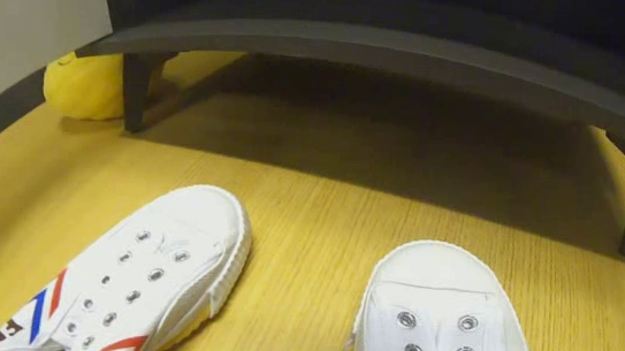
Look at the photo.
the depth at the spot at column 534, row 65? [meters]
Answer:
0.190 m or so.
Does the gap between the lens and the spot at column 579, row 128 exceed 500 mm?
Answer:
No.
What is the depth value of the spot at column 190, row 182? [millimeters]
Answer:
Around 277 mm.
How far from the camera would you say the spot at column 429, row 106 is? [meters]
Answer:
It's roughly 0.362 m from the lens.
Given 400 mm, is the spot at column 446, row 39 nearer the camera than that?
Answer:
Yes.
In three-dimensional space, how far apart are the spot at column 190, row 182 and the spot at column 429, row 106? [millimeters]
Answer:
I'd say 246 mm.
